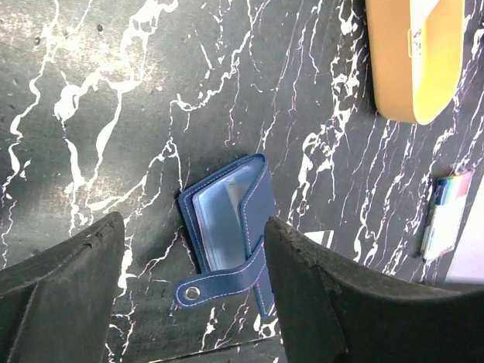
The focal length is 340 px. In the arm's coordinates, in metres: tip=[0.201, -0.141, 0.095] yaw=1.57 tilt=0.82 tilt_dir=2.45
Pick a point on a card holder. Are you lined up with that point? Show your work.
Card holder: at (231, 224)
Going straight down, the gripper lands at: (121, 178)
Offset right in the picture ≈ 0.079 m
Offset up in the picture ≈ -0.044 m
Picture right, in the arm's axes = (cos(yaw), sin(yaw)) = (cos(1.57), sin(1.57)) = (0.001, 1.000)
Picture up, in the arm's axes = (-sin(yaw), cos(yaw)) = (-1.000, 0.001)
Move = offset right × picture right + offset up × picture up = 0.079 × (0.001, 1.000) + (-0.044) × (-1.000, 0.001) = (0.044, 0.079) m
New position = tip + move = (0.201, -0.141) + (0.044, 0.079) = (0.245, -0.062) m
Length of the move = √(0.044² + 0.079²) = 0.090 m
Lined up (within 0.02 m)? 0.090 ≥ 0.02, so no
